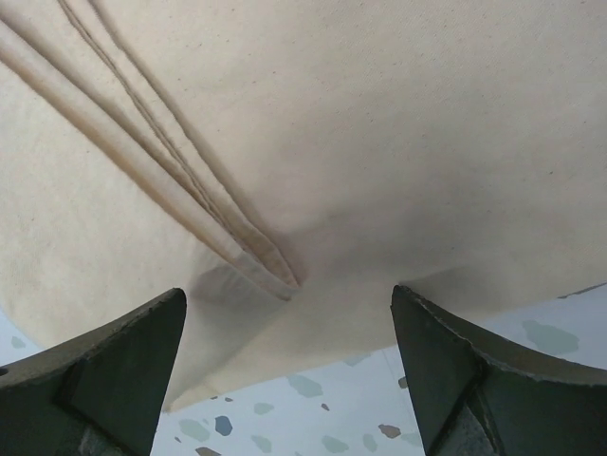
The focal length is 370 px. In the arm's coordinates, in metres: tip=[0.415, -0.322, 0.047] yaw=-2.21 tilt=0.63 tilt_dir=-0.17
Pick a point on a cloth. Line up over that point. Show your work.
Cloth: pixel (358, 146)
Where the gripper would land: (309, 267)
Error right in the image ~ 0.021 m
Error up in the image ~ 0.056 m
Image right, in the arm's axes = (cos(yaw), sin(yaw)) = (cos(-2.21), sin(-2.21)) = (-0.597, -0.803)
Image up, in the arm's axes = (-sin(yaw), cos(yaw)) = (0.803, -0.597)
Move = error right * image right + error up * image up = 0.021 * (-0.597, -0.803) + 0.056 * (0.803, -0.597) = (0.032, -0.050) m
Target = tip + move = (0.415, -0.322) + (0.032, -0.050) = (0.447, -0.372) m
Length of the move = sqrt(0.032**2 + (-0.050)**2) = 0.059 m
Lined up already (within 0.02 m)? 0.059 >= 0.02, so no
